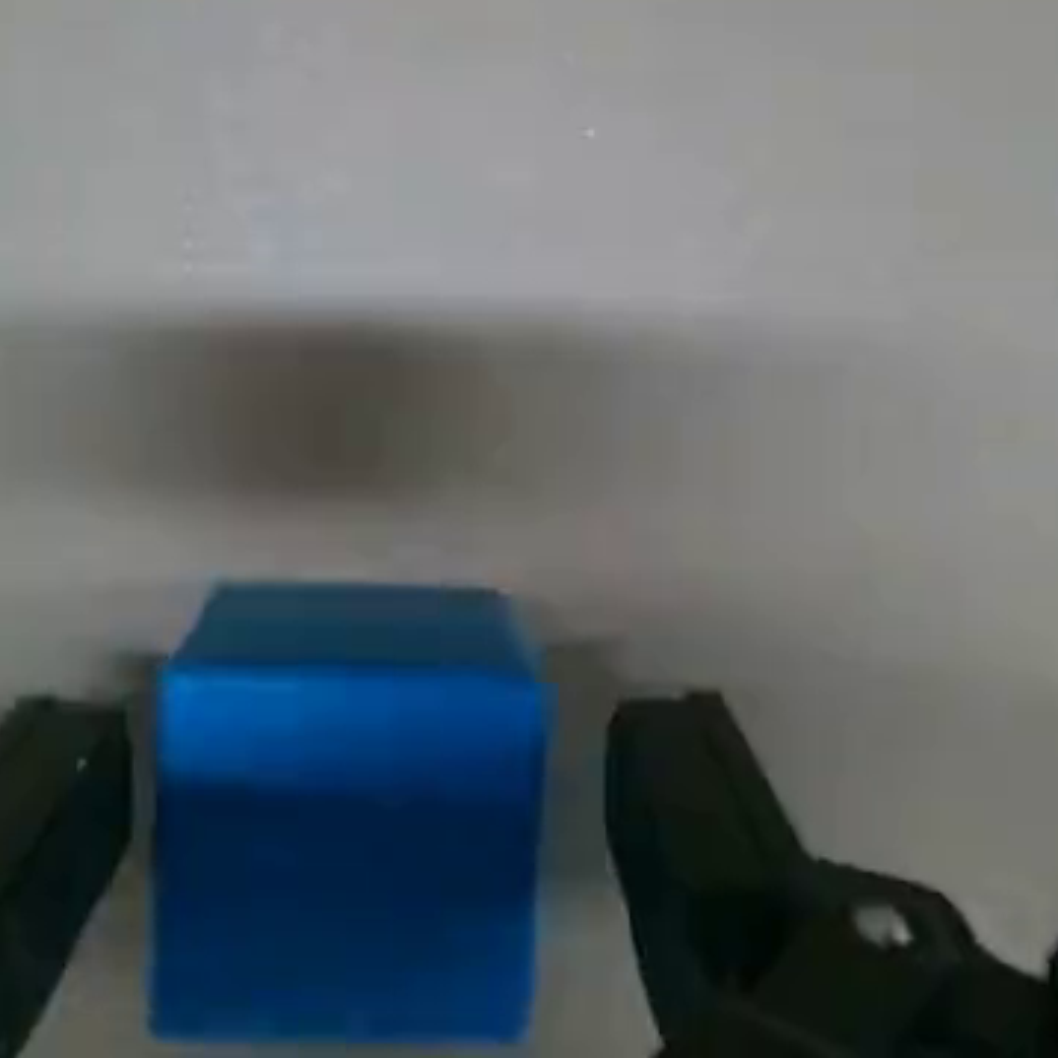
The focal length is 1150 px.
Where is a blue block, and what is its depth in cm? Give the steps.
Location: (353, 734)
Opposite edges: (158, 810), (539, 818)
Span in pixels = √((539 - 158)² + (818 - 810)²) = 381 px
Physical span ≈ 4.7 cm
Distance from the camera = focal length × physical span / span in pixels = 1150 × 4.7 / 381 = 14.2 cm
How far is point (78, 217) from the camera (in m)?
0.184
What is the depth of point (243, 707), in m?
0.140
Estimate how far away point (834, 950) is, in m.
0.090
